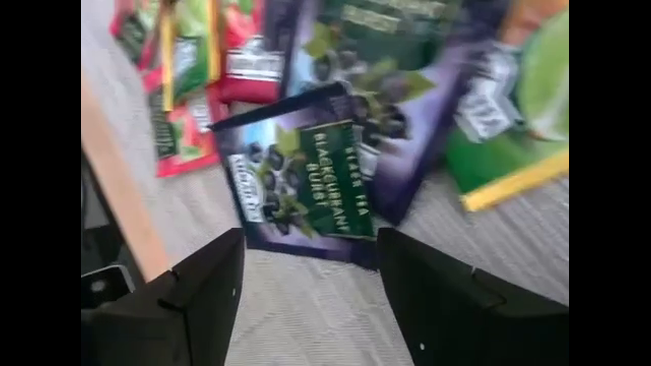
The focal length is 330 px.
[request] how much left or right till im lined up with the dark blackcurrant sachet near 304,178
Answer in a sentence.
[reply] The sideways correction needed to align the end effector with the dark blackcurrant sachet near 304,178 is 0.3 cm left.
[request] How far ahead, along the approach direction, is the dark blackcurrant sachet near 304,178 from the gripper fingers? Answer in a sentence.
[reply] The along-axis distance from the fingertips to the dark blackcurrant sachet near 304,178 works out to 2.0 cm.
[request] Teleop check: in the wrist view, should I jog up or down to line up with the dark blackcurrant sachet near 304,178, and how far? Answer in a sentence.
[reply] The vertical component of the dark blackcurrant sachet near 304,178's offset from the gripper axis, in the wrist image, is 1.5 cm up.
